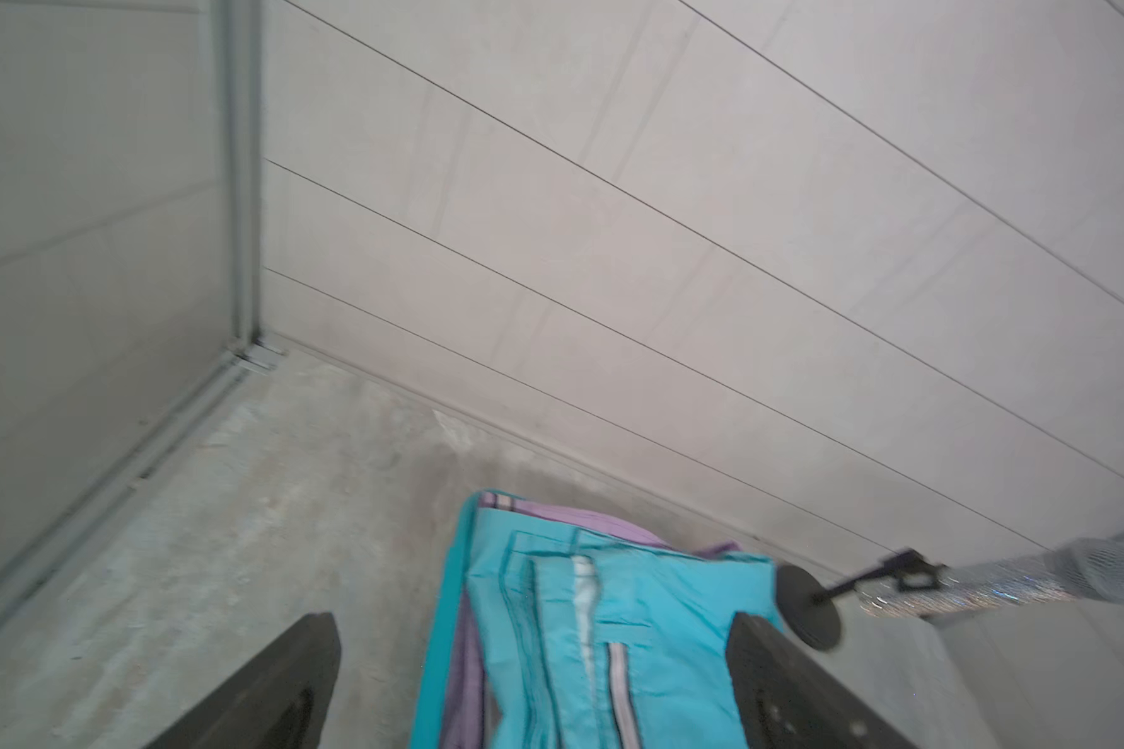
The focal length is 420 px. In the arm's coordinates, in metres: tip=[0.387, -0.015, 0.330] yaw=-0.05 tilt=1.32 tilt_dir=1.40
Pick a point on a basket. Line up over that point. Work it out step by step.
Basket: at (447, 615)
Where the gripper would land: below the picture
Gap right in the picture ≈ 0.029 m
Gap up in the picture ≈ 0.073 m
Picture right, in the arm's axes = (cos(yaw), sin(yaw)) = (cos(-0.05), sin(-0.05)) = (0.999, -0.050)
Picture up, in the arm's axes = (-sin(yaw), cos(yaw)) = (0.050, 0.999)
Move = gap right · picture right + gap up · picture up = 0.029 · (0.999, -0.050) + 0.073 · (0.050, 0.999) = (0.033, 0.071) m
Target = tip + move = (0.387, -0.015) + (0.033, 0.071) = (0.420, 0.056) m
Distance to move = √(0.033² + 0.071²) = 0.078 m
Lined up before moving (within 0.02 m)? 0.078 ≥ 0.02, so no
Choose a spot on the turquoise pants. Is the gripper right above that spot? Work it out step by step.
Turquoise pants: at (654, 622)
Where the gripper would land: below the picture
Gap right in the picture ≈ 0.203 m
Gap up in the picture ≈ 0.092 m
Picture right, in the arm's axes = (cos(yaw), sin(yaw)) = (cos(-0.05), sin(-0.05)) = (0.999, -0.050)
Picture up, in the arm's axes = (-sin(yaw), cos(yaw)) = (0.050, 0.999)
Move = gap right · picture right + gap up · picture up = 0.203 · (0.999, -0.050) + 0.092 · (0.050, 0.999) = (0.207, 0.082) m
Target = tip + move = (0.387, -0.015) + (0.207, 0.082) = (0.594, 0.067) m
Distance to move = √(0.207² + 0.082²) = 0.223 m
Lined up (within 0.02 m)? 0.223 ≥ 0.02, so no
